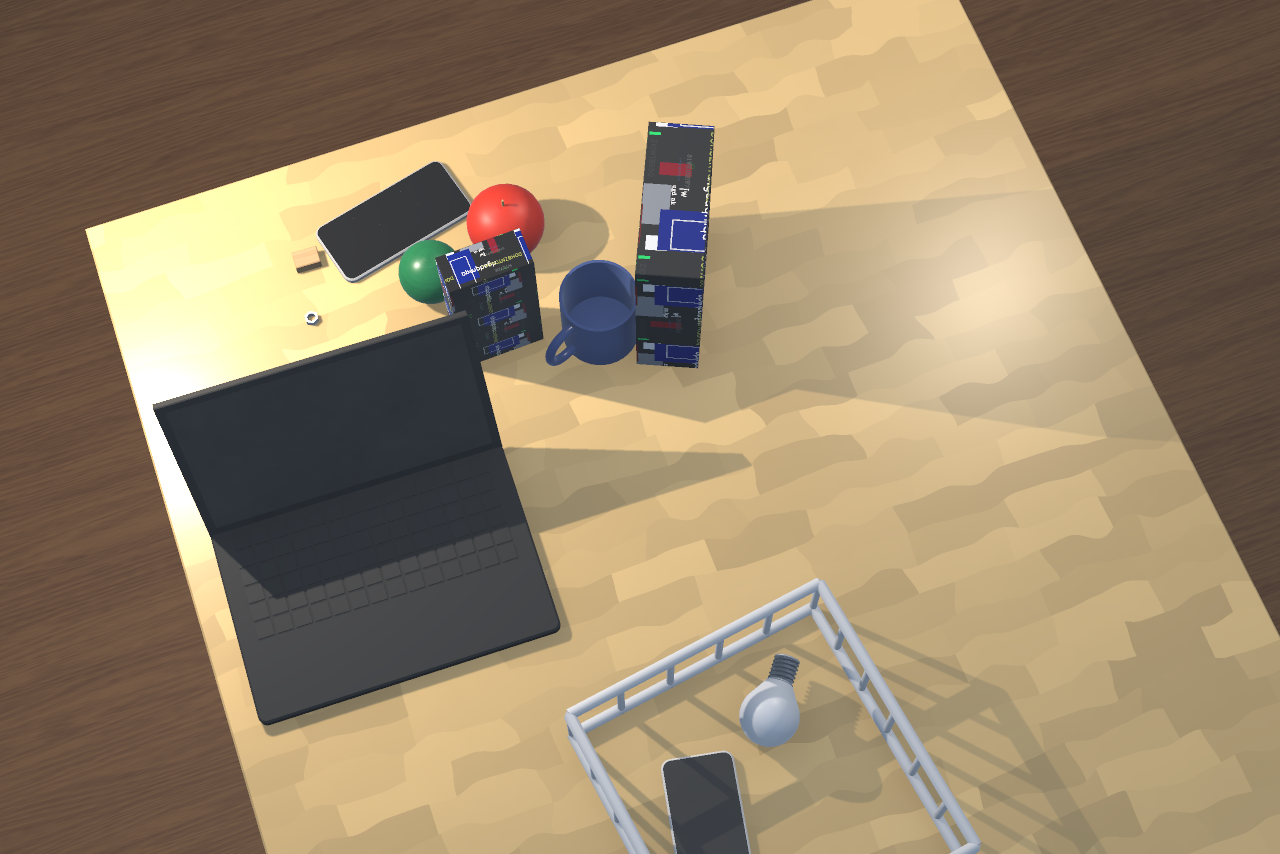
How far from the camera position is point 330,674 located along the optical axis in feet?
6.13

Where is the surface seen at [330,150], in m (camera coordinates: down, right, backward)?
(-0.430, -0.481, -3.014)

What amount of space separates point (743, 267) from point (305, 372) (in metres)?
0.49

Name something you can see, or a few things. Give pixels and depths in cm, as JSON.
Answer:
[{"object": "block", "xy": [306, 259], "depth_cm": 203.4}, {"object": "box", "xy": [673, 244], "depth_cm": 181.8}]

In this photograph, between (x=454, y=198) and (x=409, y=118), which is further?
(x=409, y=118)

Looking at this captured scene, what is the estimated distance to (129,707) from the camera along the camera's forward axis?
2.69 m

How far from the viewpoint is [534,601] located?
6.217 ft

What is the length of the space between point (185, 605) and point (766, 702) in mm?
1202

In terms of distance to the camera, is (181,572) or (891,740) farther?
(181,572)

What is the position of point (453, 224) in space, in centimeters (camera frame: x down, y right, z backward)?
(-21.5, -19.8, -206.0)

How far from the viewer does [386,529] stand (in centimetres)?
192.2

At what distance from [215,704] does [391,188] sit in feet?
3.10

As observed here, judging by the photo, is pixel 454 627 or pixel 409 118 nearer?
pixel 454 627

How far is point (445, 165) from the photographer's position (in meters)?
2.09

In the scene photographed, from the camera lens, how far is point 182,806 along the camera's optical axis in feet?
8.65

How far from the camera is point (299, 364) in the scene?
1803 millimetres

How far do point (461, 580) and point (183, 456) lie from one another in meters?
0.29

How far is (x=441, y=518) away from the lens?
1.93 metres
